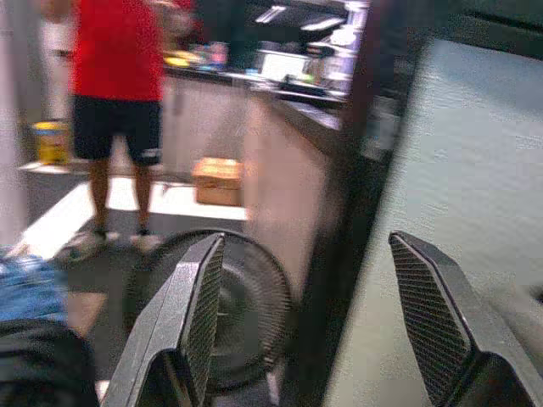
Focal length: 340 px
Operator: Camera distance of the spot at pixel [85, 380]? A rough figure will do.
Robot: 44 centimetres
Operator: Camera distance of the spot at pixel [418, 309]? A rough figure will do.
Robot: 9 centimetres
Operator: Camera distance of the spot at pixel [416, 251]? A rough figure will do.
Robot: 9 centimetres
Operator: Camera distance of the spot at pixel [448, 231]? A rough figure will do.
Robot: 41 centimetres
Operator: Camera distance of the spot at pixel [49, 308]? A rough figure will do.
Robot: 50 centimetres
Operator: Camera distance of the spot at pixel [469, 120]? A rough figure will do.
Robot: 36 centimetres
